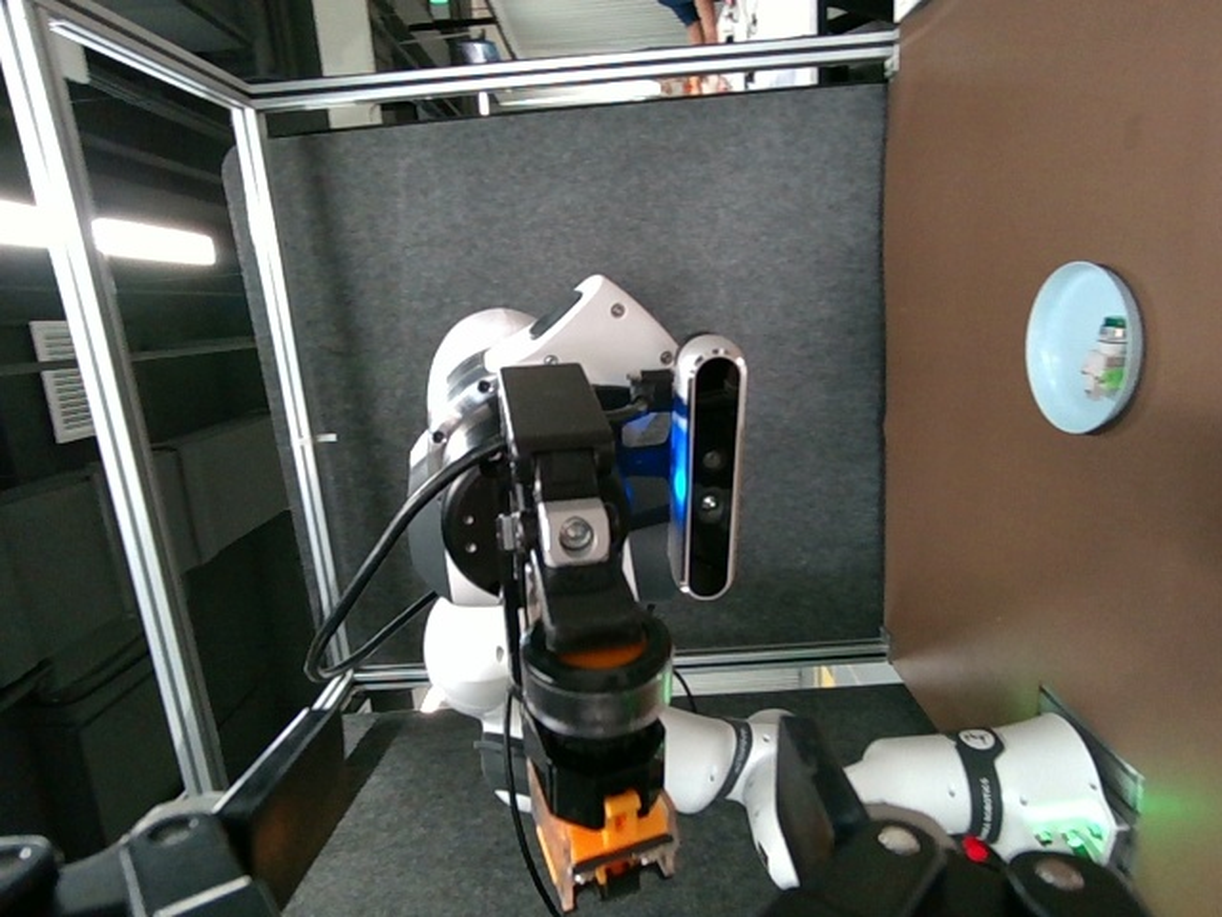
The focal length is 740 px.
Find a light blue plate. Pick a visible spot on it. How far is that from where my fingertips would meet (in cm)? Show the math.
Where the fingertips would meet: at (567, 731), depth ≈ 16.4 cm
Light blue plate: at (1083, 295), depth ≈ 78.1 cm
Ahead = object depth - fingertip depth = 78.1 - 16.4 = 61.7 cm
Right of the fingertips ≈ 50.9 cm
Down from the fingertips ≈ -23.8 cm
Distance = √(ahead² + right² + down²) = √(61.7² + 50.9² + (-23.8)²) = 83.5 cm
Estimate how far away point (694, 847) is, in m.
1.121
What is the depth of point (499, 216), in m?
1.463
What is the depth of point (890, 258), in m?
1.385
